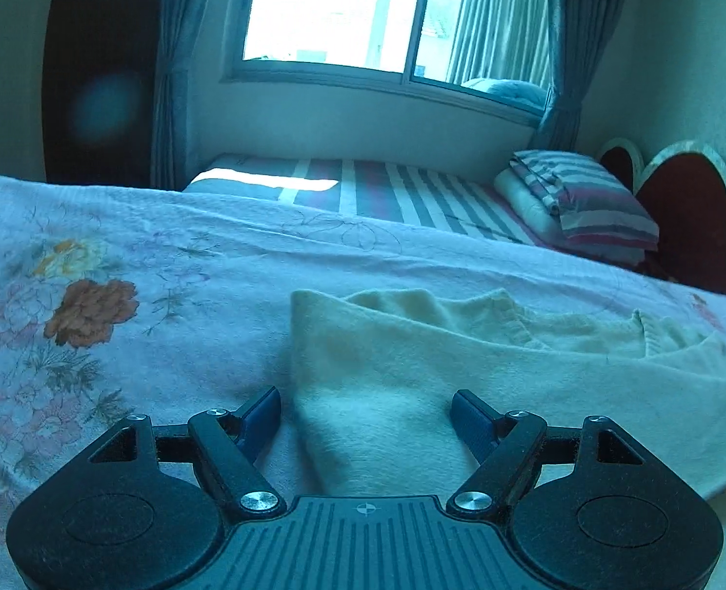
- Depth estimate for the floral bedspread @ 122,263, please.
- 21.4 cm
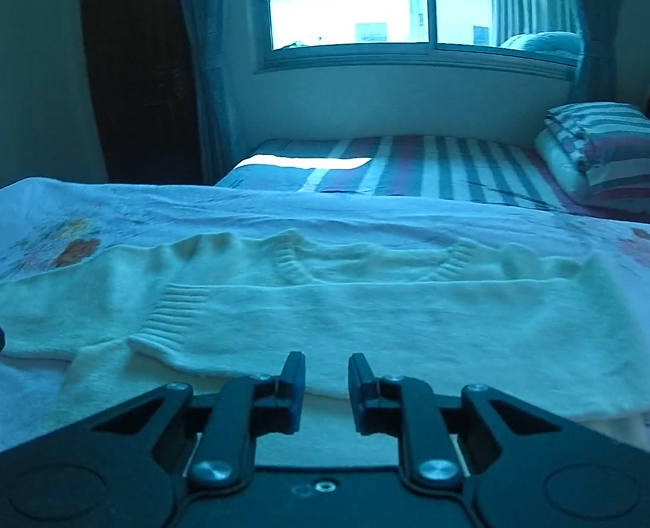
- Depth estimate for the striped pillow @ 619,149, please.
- 94.8 cm
